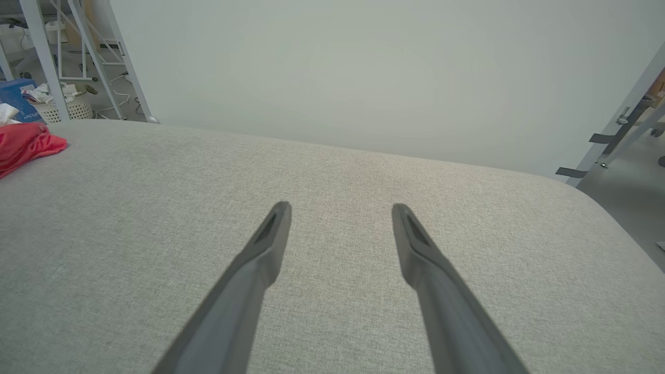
Prompt: depth of pixel (491, 173) relative to pixel (356, 183), how much more
Response: roughly 6.0 centimetres

Prompt: Compute the depth of pixel (582, 348) in camera coordinates.
Response: roughly 20.2 centimetres

Prompt: Give me the depth of pixel (491, 188).
Response: roughly 38.1 centimetres

